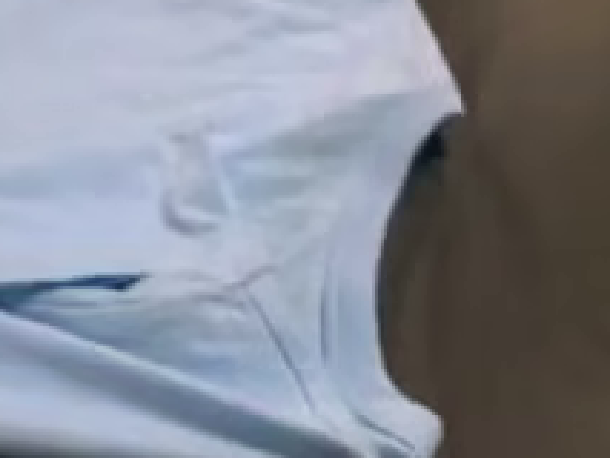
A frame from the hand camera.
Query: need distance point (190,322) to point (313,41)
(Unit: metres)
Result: 0.140 m.
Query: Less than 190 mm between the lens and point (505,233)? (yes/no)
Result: No.
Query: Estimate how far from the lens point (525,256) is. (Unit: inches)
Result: 12.2 in.
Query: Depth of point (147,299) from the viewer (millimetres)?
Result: 266 mm.
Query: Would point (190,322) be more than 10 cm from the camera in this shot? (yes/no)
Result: Yes.
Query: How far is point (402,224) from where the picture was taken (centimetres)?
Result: 31.5 cm.
